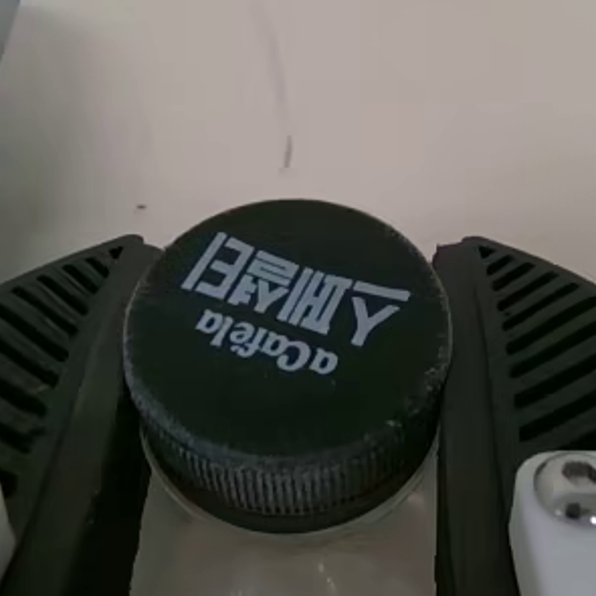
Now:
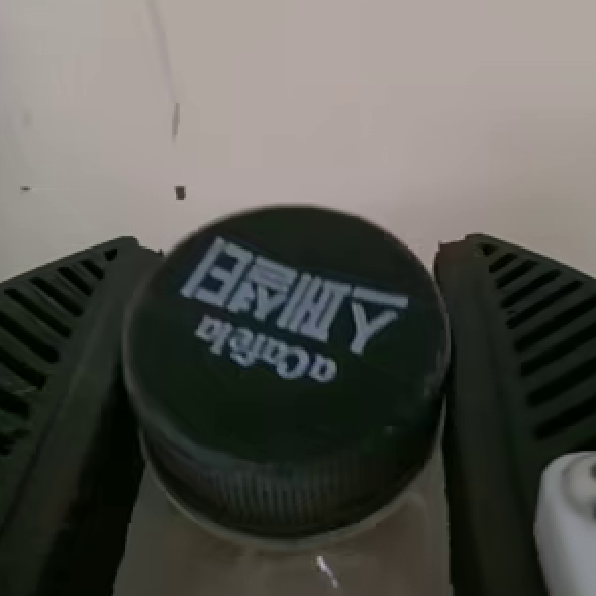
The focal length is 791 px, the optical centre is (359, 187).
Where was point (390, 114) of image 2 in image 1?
[495, 169]
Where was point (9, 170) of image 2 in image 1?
[126, 187]
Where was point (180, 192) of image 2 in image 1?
hidden
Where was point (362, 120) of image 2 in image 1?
[467, 172]
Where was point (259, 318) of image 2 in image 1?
moved
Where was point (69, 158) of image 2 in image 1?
[184, 181]
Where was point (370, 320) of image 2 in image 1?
moved
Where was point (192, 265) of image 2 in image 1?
on the gripper
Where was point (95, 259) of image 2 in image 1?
on the gripper
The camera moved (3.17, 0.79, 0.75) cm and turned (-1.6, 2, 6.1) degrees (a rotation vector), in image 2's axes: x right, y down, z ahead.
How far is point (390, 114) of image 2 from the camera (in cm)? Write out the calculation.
Match in image 1: (495, 169)
Lens distortion: small
With the camera's turn undone = (495, 169) rotated by (1.6, -2, -6.1) degrees = (463, 134)
Disparity in x = 463 - 390 = 73 px
Pixels from centre = 463 - 359 = 104 px
Depth = (focal length × move right - pixels from centre × move ahead) / disparity = (791 × 3.17 - 104 × 0.75) / 73 = (2507.47 - 78) / 73 = 2429.47 / 73 = 33.3 cm
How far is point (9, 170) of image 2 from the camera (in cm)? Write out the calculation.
Match in image 1: (126, 187)
Lens distortion: small
With the camera's turn undone = (126, 187) rotated by (1.6, -2, -6.1) degrees = (96, 191)
Disparity in x = 96 - 9 = 87 px
Pixels from centre = 96 - 359 = -263 px
Depth = (focal length × move right - pixels from centre × move ahead) / disparity = (791 × 3.17 - (-263) × 0.75) / 87 = (2507.47 - (-197.25)) / 87 = 2704.72 / 87 = 31.1 cm
